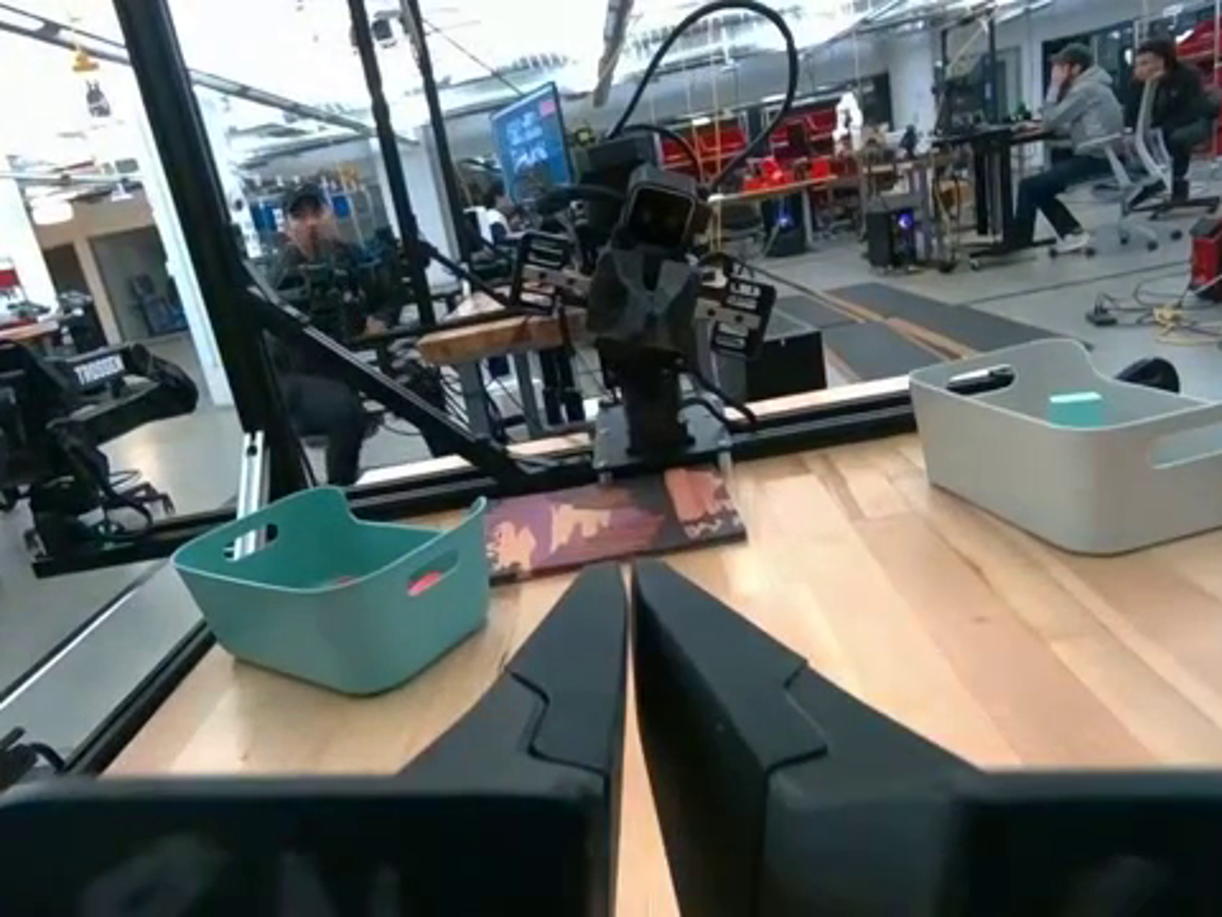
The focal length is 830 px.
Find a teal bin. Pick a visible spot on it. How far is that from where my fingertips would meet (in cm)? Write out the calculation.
Where the fingertips would meet: at (639, 591), depth ≈ 10.9 cm
Teal bin: at (355, 597), depth ≈ 46.6 cm
Ahead = object depth - fingertip depth = 46.6 - 10.9 = 35.7 cm
Right of the fingertips ≈ -12.6 cm
Down from the fingertips ≈ 6.4 cm
Straight-line distance = √(ahead² + right² + down²) = √(35.7² + (-12.6)² + 6.4²) = 38.4 cm
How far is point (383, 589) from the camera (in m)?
0.472
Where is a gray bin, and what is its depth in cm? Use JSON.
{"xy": [1118, 485], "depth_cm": 45.2}
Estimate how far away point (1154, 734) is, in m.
0.335
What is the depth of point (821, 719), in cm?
6.4
